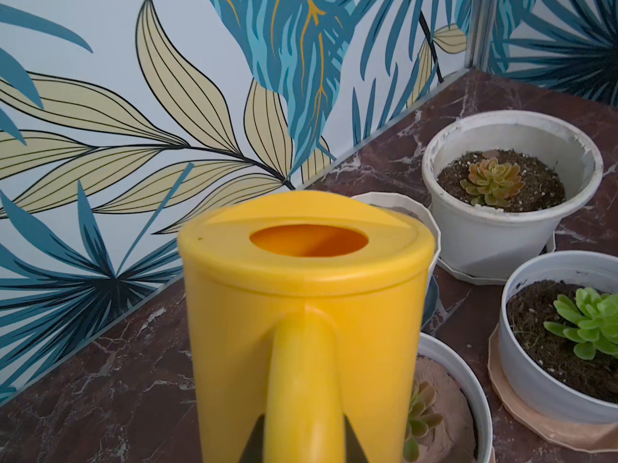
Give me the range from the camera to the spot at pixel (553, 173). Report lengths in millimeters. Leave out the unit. 384
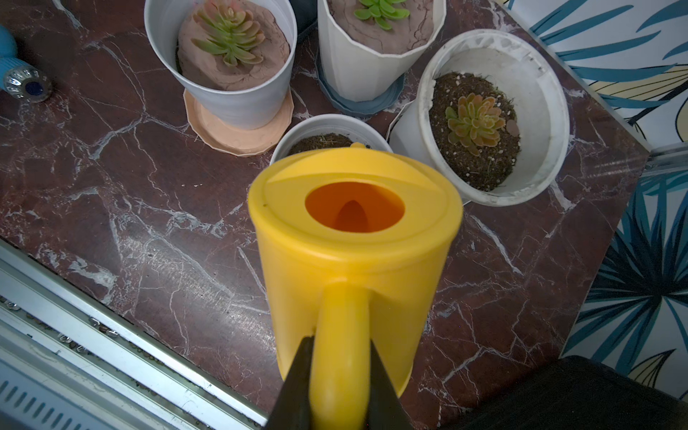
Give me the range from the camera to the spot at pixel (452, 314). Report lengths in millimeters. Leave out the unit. 371
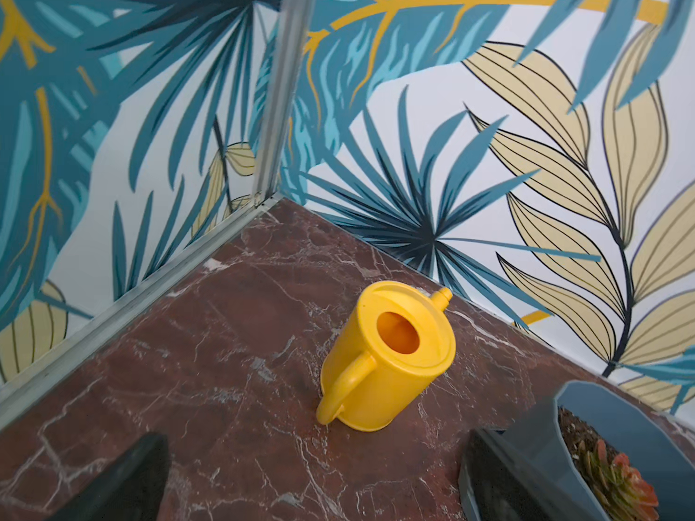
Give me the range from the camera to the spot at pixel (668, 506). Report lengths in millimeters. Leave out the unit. 287
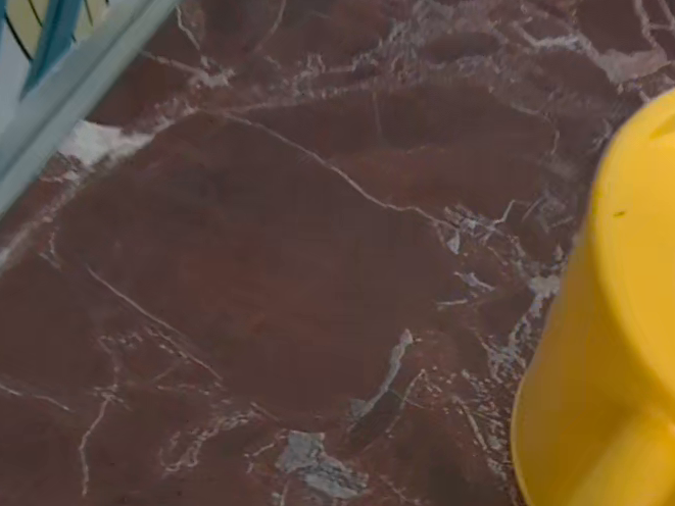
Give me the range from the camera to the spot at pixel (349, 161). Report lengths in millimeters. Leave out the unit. 300
